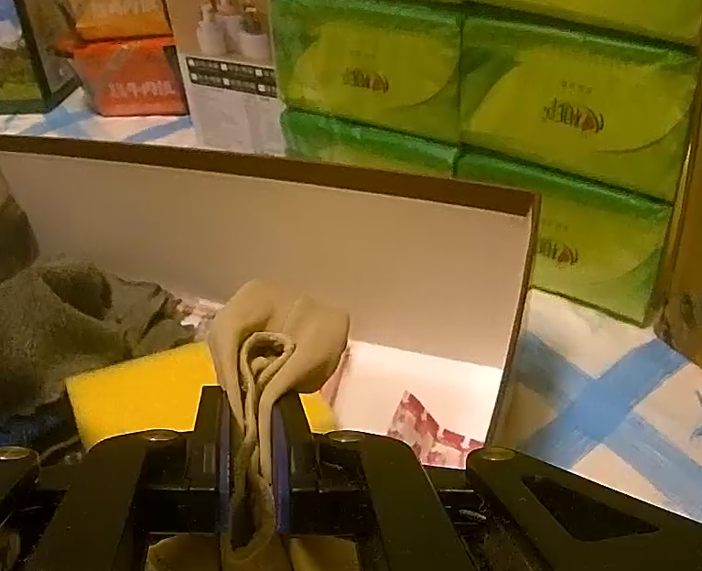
### Pixel (690, 199) — depth, in centimetres? Roughly is fine. Reply in plain English.
The estimated depth of pixel (690, 199) from the camera is 32 centimetres.

### What is the depth value of pixel (86, 291), in centimetres? Roughly is fine. Reply in plain English.
Along the camera's viewing axis, pixel (86, 291) is 36 centimetres out.

### From where this photo was taken, how far away is pixel (498, 135), in centimetres? Roughly is fine. Reply in plain English.
From the viewpoint of this photo, pixel (498, 135) is 38 centimetres away.

